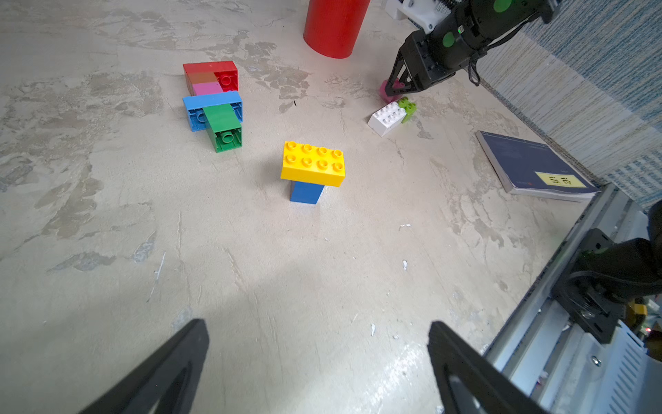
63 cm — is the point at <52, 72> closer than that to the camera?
Yep.

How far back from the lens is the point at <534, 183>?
Looks like 39.1 cm.

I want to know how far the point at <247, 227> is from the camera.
Close to 23.7 cm.

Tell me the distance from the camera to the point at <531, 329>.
Estimated at 26.4 cm.

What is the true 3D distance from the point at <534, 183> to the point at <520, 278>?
I get 18.6 cm.

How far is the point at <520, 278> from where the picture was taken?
The depth is 29.7 cm.

